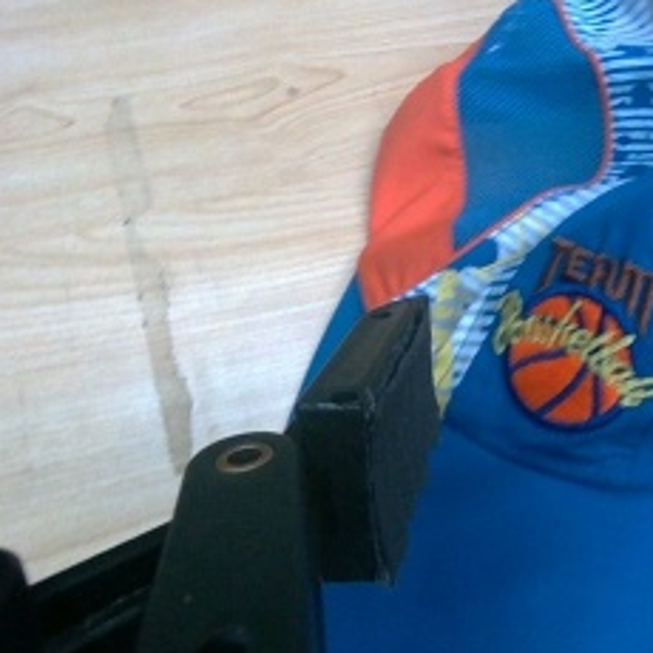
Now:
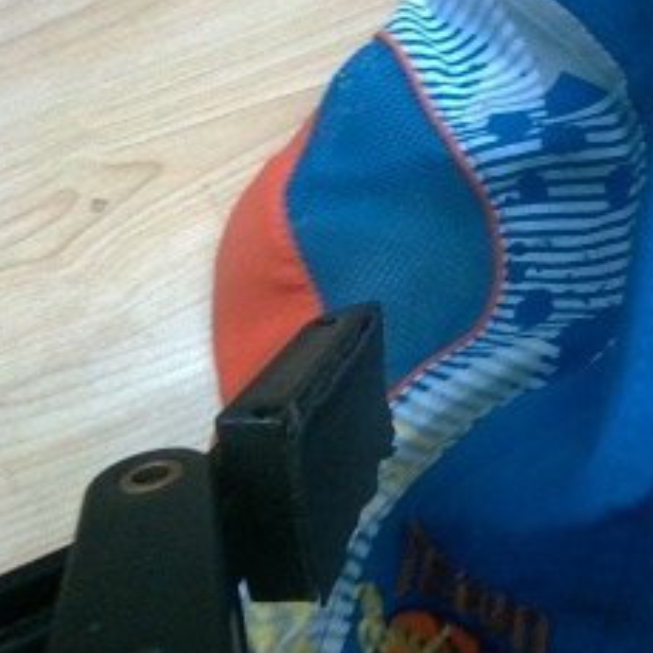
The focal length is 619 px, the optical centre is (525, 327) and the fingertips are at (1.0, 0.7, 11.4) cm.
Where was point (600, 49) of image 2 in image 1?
out of view
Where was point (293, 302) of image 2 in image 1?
[444, 164]
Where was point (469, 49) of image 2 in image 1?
[605, 8]
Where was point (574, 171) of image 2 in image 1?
out of view
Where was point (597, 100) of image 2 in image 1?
out of view
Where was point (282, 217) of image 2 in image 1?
[452, 95]
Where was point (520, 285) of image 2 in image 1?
[623, 162]
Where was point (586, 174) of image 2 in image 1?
out of view
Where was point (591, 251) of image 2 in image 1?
out of view
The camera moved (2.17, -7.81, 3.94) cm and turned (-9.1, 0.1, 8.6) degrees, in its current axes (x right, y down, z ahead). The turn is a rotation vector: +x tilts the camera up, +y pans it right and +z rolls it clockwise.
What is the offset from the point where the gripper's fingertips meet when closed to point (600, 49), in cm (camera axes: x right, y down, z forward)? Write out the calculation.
In image 1: out of view, so can't triangulate
Estimated depth ≈ 13.7 cm
Right of the camera = (x - centre x) · depth / focal length = (600 - 525) · 13.7 / 619 = 1.7 cm
Down from the camera = (y - centre y) · depth / focal length = (49 - 327) · 13.7 / 619 = -6.2 cm
From the fingertips = (right, down, depth) - fingertips = (1.7, -6.2, 13.7) - (1.0, 0.7, 11.4) = (0.7, -6.9, 2.3) cm
Between the fingers? no
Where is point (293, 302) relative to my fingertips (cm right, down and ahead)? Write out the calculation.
In image 1: (444, 164)
Lens distortion: small
Without the rotation = (444, 164) rotated by (9.1, -0.1, -8.6) degrees = (406, 69)
Disparity in y = 69 - 302 = -233 px
Pixels from centre = 69 - 327 = -258 px
Depth = (focal length · move down - pixels from centre · move ahead) / disparity = (619 · (-7.81) - (-258) · 3.94) / (-233) = (-4834.39 - (-1016.52)) / (-233) = -3817.87 / (-233) = 16.4 cm
Right of the camera = (x - centre x) · depth / focal length = (293 - 525) · 16.4 / 619 = -6.1 cm
Down from the camera = (y - centre y) · depth / focal length = (302 - 327) · 16.4 / 619 = -0.7 cm
From the fingertips = (right, down, depth) - fingertips = (-6.1, -0.7, 16.4) - (1.0, 0.7, 11.4) = (-7.1, -1.4, 5.0) cm
Between the fingers? no
